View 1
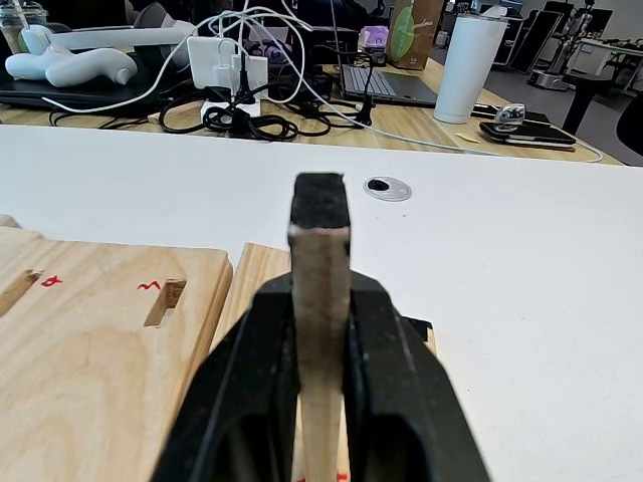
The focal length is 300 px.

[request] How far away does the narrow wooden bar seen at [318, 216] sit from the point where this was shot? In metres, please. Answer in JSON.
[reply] {"answer_m": 0.07}
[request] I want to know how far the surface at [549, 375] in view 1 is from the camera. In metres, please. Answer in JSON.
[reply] {"answer_m": 0.19}
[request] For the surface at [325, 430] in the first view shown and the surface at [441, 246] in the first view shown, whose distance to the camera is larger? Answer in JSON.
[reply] {"answer": "surface at [441, 246] in the first view shown"}
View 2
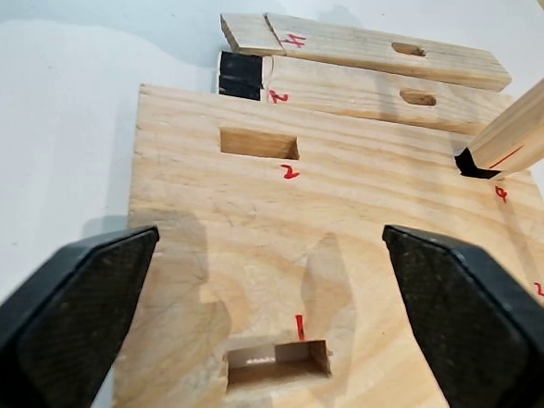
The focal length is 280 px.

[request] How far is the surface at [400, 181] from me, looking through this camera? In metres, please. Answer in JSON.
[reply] {"answer_m": 0.15}
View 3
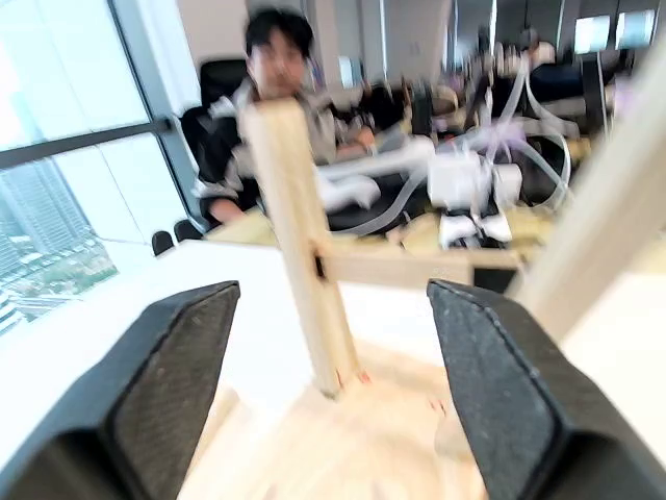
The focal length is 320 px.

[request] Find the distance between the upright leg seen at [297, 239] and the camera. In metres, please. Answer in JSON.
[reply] {"answer_m": 0.21}
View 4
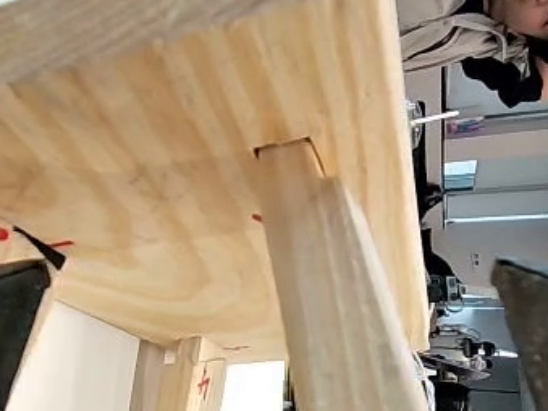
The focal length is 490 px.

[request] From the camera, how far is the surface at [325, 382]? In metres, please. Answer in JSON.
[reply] {"answer_m": 0.07}
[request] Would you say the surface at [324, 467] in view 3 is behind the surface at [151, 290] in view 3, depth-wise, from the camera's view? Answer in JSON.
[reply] {"answer": false}
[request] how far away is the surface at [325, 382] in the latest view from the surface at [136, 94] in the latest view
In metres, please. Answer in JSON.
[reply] {"answer_m": 0.05}
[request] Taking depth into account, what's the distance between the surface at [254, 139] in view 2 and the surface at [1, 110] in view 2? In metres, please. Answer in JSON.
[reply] {"answer_m": 0.11}
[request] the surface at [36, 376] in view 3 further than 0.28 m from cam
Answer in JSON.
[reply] {"answer": true}
